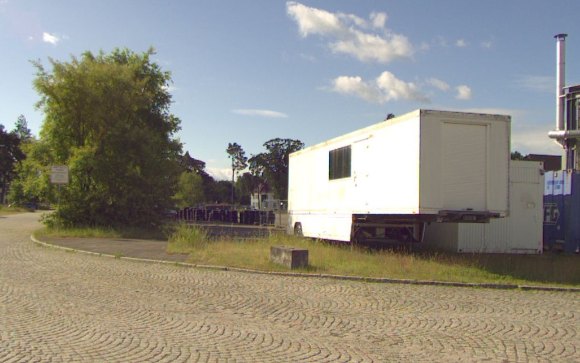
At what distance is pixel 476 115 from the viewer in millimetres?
14526

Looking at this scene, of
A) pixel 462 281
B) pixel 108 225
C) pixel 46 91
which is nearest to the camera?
pixel 462 281

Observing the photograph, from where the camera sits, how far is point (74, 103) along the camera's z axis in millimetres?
24659

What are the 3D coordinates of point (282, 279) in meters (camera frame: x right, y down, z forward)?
(-0.18, 1.97, 11.66)

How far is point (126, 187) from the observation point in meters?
25.5

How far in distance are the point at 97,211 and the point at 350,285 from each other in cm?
1675

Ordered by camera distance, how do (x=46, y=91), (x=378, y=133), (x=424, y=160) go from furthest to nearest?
1. (x=46, y=91)
2. (x=378, y=133)
3. (x=424, y=160)

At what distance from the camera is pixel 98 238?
19.3 metres

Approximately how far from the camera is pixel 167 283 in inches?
419

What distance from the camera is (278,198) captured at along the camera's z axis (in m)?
41.0

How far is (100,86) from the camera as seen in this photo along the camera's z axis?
26371 mm

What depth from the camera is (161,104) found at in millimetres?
36403

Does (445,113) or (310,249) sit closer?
(445,113)

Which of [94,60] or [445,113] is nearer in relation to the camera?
[445,113]

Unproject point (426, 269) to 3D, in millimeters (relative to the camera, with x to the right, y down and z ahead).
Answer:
(3018, 1909, 13106)

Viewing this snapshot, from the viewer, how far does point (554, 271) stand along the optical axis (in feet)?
44.6

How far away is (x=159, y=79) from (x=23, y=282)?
88.8 ft

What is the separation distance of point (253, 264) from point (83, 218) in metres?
13.8

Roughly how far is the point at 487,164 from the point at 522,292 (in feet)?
13.5

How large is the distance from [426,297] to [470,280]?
2.77 metres

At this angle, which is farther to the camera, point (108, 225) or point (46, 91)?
point (46, 91)

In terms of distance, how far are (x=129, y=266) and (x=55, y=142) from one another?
16959mm

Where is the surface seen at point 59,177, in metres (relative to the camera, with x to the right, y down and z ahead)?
(-10.05, -0.18, 23.08)
